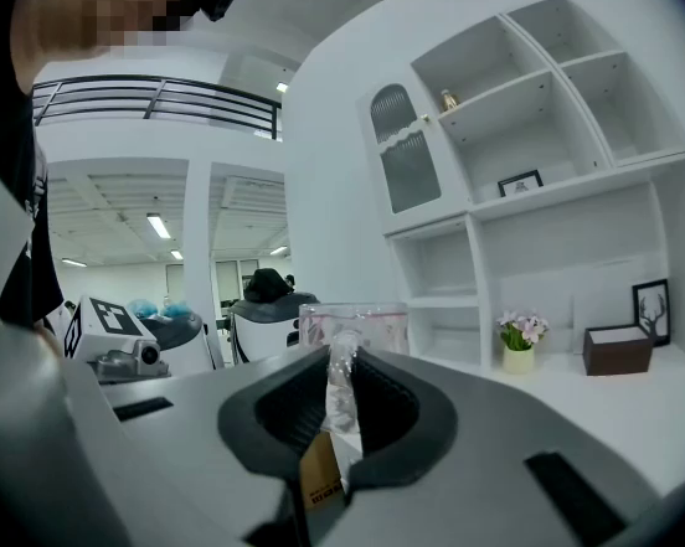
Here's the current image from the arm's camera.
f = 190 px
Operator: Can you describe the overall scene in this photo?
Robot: A wide-angle view from a gripper looks across a bright white room with a tall shelving unit on the right holding a few decorations. On the left, a person in dark clothing stands near a device with black-and-white markers, and a black balcony railing runs above. A clear plastic item with pink markings is in front of the gripper.
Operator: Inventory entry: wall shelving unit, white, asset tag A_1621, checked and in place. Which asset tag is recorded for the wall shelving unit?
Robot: A_1621
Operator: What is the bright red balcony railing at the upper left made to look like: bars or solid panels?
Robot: The railing is black rather than red, and it is made of bars.
Operator: Which is nearer in depth, the point at (407, 170) or the point at (194, 316)?
Robot: point at (407, 170)
Operator: Is the point at pixel (351, 323) or the point at (282, 134) the nearer one?
Robot: point at pixel (351, 323)
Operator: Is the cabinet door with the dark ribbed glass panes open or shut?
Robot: Shut
